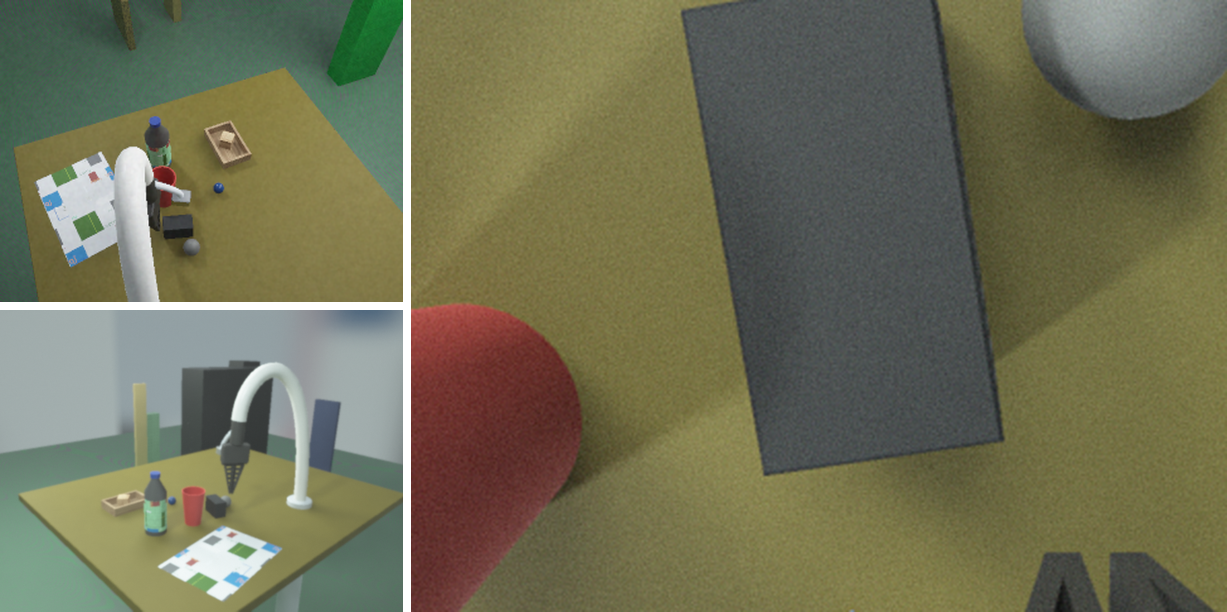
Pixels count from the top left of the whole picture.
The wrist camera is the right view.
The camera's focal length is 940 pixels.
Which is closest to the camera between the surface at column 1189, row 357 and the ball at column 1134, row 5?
ball at column 1134, row 5
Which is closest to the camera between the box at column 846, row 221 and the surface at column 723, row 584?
box at column 846, row 221
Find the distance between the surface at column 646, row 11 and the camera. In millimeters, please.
207
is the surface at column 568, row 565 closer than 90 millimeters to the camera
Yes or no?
no
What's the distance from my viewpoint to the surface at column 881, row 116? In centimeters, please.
14.8
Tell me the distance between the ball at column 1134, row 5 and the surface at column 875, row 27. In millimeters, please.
45
